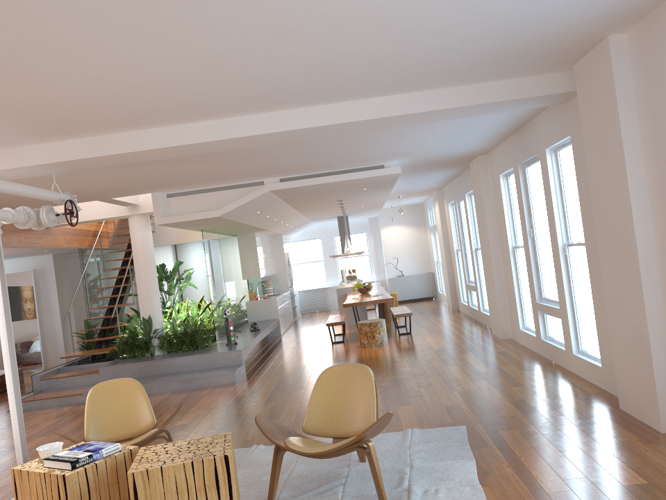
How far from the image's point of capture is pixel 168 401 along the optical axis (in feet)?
25.2

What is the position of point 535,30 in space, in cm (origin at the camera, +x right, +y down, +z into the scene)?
(132, -142, 399)

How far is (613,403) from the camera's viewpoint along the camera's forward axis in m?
5.12

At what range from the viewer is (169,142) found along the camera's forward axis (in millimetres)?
5252

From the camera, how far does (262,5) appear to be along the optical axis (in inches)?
121

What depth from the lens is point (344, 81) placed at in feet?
15.0

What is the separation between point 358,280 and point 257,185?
727 cm

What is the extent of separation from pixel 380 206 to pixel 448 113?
871 cm

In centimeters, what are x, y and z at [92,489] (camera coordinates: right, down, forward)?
(-136, 136, 350)

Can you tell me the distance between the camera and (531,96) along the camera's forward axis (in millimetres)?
5135

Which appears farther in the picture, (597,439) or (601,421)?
(601,421)

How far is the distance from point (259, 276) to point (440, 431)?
8672 millimetres

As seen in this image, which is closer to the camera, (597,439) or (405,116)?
(597,439)

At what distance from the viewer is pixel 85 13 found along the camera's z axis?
2905 millimetres

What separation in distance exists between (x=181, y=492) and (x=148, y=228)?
22.7 feet

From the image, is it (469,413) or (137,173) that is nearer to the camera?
(469,413)

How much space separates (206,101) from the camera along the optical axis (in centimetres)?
465

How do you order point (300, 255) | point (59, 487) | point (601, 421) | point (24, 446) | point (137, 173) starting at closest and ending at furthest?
point (59, 487) < point (601, 421) < point (24, 446) < point (137, 173) < point (300, 255)

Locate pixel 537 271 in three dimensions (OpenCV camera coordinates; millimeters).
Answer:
(2463, 263, 7380)

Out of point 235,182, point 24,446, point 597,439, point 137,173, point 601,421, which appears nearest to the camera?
point 597,439

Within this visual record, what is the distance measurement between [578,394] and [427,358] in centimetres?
289

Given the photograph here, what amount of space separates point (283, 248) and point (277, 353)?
17.7ft

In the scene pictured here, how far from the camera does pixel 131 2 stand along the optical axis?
9.35 feet
